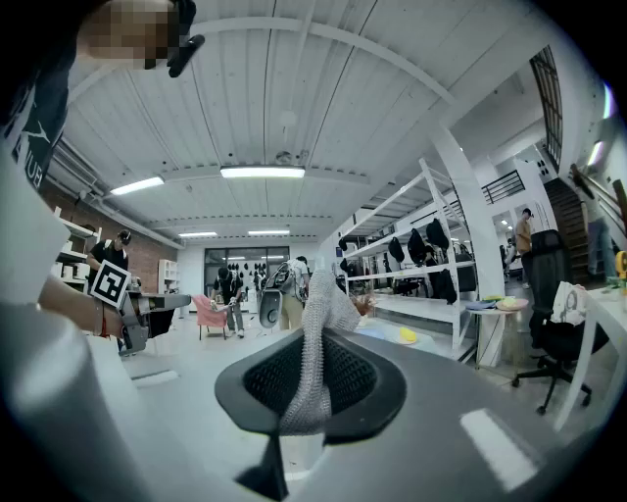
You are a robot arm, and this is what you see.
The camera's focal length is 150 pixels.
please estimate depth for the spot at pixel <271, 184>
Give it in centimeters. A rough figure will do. 275 centimeters
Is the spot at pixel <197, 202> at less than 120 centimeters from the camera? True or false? false
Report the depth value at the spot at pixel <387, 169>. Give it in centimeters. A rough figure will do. 225 centimeters
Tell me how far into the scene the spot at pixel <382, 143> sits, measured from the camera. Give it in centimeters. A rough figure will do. 186 centimeters
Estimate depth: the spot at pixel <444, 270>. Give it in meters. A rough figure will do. 0.95 meters
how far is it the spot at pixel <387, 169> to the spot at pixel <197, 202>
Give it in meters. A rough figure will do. 4.12 meters
